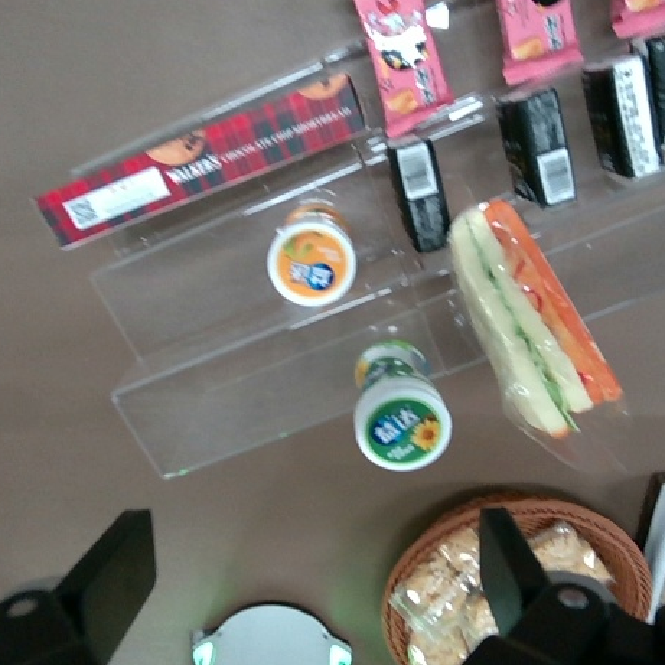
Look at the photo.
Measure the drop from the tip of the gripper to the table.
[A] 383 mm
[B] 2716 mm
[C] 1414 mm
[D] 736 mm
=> [A] 383 mm
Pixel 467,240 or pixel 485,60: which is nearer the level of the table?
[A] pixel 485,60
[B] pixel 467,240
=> [A] pixel 485,60
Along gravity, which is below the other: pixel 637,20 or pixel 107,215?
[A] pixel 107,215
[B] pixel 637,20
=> [B] pixel 637,20
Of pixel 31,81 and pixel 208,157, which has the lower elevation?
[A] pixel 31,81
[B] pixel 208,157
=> [A] pixel 31,81
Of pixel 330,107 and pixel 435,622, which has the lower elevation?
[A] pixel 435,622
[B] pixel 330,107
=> [A] pixel 435,622
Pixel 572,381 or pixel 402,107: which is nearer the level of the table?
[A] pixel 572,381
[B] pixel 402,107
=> [B] pixel 402,107
